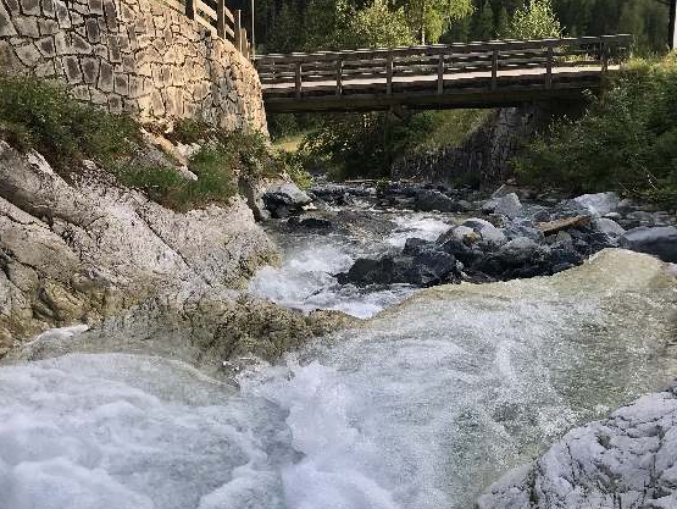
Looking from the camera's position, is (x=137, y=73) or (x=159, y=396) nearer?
(x=159, y=396)

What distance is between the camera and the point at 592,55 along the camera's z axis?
21678 mm

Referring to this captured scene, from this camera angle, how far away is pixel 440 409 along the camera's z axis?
4.79 meters

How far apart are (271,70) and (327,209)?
7.14 metres

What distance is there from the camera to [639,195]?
14.7 m

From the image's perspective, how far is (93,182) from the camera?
8120 mm

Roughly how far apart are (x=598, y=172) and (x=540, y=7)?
18.6m

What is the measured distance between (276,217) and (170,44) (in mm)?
4401

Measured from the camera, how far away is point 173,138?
12141 millimetres

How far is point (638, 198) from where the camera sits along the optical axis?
14.8 m

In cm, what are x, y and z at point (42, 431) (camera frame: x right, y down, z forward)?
(-192, 114, 446)

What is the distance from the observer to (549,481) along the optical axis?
10.3ft

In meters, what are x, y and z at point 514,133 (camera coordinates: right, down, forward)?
(6.06, -4.17, 22.60)

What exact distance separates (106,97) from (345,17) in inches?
859

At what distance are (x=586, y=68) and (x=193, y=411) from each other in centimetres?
1967

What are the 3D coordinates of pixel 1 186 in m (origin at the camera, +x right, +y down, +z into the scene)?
(-3.45, -0.71, 6.91)

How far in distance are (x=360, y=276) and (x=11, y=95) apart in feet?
16.7

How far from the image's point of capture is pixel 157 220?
344 inches

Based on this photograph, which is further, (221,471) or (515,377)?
(515,377)

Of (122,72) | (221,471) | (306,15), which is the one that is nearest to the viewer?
(221,471)

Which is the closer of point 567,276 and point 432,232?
point 567,276

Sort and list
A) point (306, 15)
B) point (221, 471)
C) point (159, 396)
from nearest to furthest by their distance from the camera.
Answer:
point (221, 471) < point (159, 396) < point (306, 15)

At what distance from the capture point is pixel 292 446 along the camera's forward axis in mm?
4611
